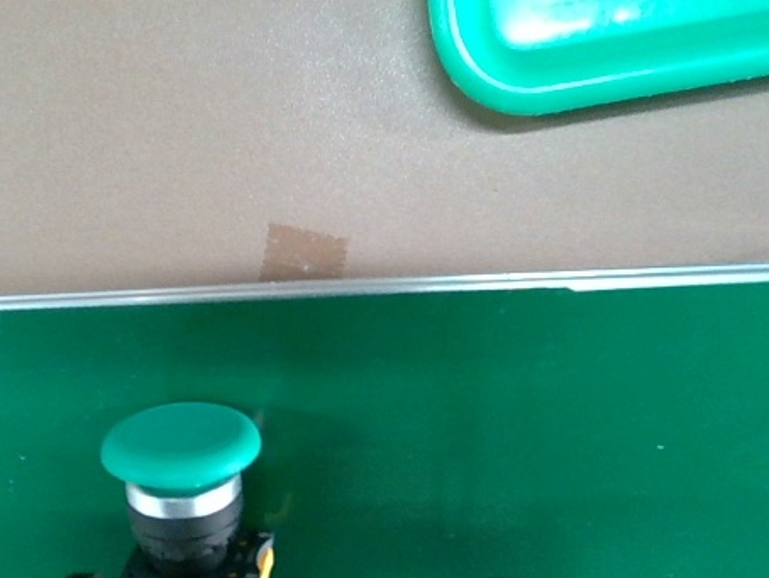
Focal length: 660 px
How wide should I open the fingers to get around the green button? Reply in plain English.

3.9 cm or so.

What is the distance between the camera and the green button? Reply in plain English.

It's 16.4 cm away.

For the log: distance between the green button near column 180, row 448 and the green tray near column 546, row 31? Reply in plain English.

17.5 cm or so.

